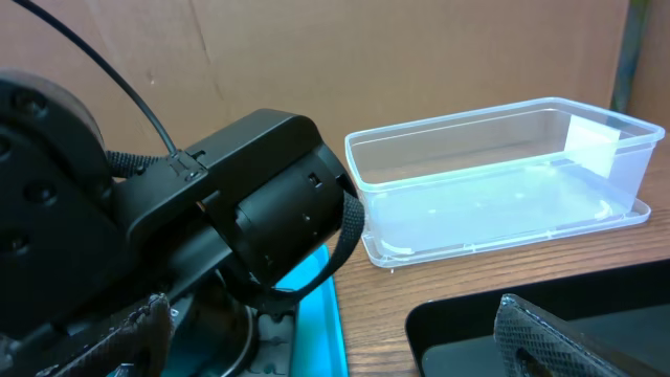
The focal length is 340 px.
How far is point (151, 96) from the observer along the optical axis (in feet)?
1.846

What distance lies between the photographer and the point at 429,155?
507 millimetres

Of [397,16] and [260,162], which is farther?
[397,16]

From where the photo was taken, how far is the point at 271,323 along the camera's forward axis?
217mm

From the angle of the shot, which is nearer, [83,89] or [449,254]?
[449,254]

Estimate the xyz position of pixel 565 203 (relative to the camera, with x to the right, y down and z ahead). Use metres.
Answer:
(0.255, 0.018, 0.367)

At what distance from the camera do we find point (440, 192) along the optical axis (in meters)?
0.342

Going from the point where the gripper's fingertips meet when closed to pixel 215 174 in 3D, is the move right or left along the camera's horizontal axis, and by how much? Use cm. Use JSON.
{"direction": "left", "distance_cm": 4.5}

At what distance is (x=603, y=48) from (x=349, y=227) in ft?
2.125

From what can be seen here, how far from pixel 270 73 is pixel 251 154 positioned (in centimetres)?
45.6

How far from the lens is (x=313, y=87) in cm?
56.8

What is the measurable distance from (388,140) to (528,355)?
16.76 inches

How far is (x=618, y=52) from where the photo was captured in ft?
1.867

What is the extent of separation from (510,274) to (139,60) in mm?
598

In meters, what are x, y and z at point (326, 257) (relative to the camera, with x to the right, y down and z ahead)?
(-0.007, 0.081, 0.394)

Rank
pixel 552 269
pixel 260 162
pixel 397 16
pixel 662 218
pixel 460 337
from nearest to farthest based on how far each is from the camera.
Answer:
pixel 260 162
pixel 460 337
pixel 552 269
pixel 662 218
pixel 397 16

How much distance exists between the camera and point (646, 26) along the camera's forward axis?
551mm

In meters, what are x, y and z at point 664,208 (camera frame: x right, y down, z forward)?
(0.382, 0.025, 0.387)

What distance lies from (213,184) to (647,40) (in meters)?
0.747

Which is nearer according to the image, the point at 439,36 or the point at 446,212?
the point at 446,212

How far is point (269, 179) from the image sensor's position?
14.6cm

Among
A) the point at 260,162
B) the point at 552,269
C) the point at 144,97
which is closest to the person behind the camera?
the point at 260,162

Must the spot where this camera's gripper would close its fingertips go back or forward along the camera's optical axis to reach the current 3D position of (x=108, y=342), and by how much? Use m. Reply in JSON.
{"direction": "back", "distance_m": 0.026}

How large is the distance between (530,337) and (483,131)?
466 mm

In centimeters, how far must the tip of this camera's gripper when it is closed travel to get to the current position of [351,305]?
26.3

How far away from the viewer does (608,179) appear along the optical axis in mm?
355

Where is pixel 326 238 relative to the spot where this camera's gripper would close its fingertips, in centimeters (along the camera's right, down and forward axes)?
(-0.3, -1.1, 6.4)
